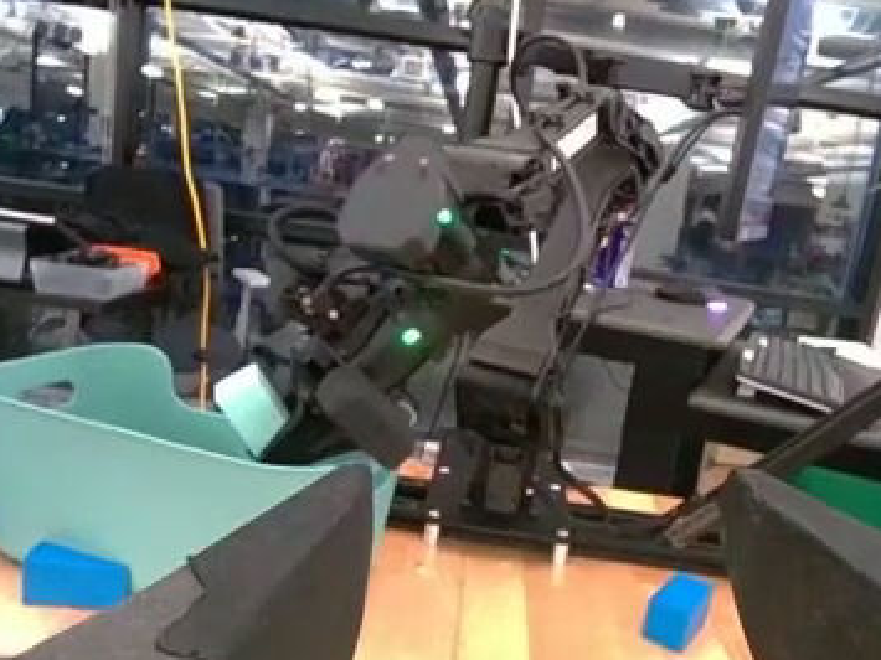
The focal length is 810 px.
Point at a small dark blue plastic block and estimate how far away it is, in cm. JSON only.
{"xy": [681, 604], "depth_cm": 55.4}
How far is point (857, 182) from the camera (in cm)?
335.7
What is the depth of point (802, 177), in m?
3.38
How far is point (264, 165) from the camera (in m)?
3.37
